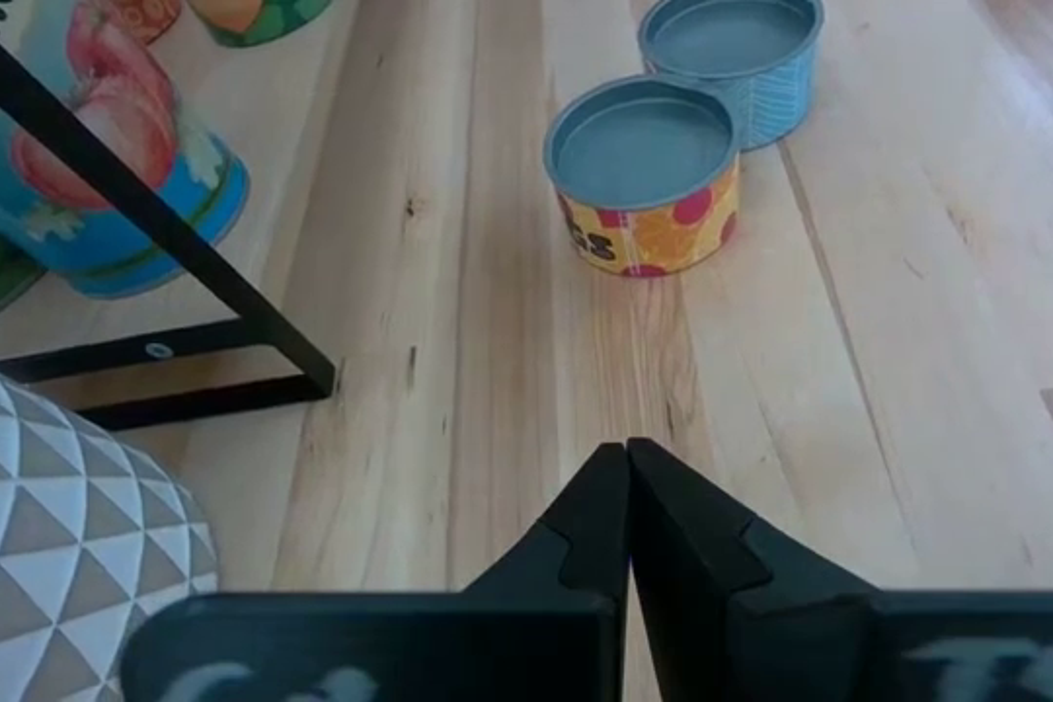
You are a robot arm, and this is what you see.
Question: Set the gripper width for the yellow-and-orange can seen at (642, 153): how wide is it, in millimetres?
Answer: 59 mm.

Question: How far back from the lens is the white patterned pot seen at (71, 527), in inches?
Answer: 5.5 in.

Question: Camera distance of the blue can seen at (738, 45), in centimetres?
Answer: 23.0 cm.

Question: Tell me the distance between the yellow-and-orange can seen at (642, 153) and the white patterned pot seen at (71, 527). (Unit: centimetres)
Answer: 18.7 cm.

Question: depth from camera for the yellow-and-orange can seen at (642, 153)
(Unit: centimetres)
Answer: 21.0 cm.

